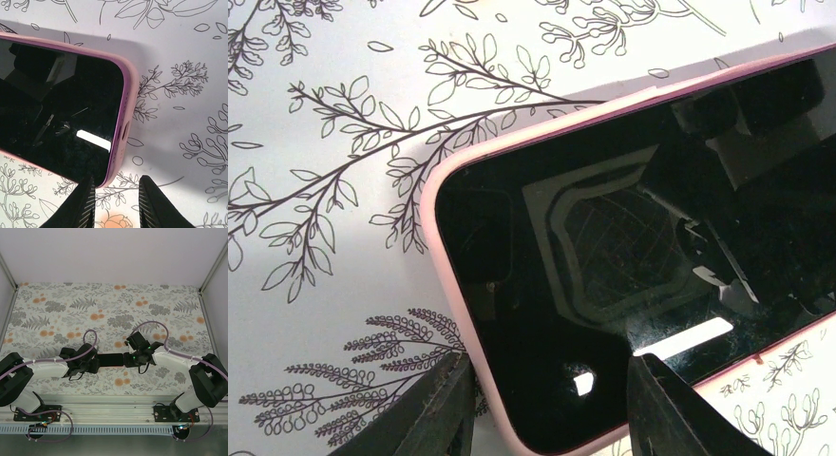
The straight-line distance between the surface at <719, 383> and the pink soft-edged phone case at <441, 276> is 8.5 centimetres.
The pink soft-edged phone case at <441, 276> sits 9.0 centimetres from the camera.
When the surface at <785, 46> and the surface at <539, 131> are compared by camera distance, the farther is the surface at <785, 46>.
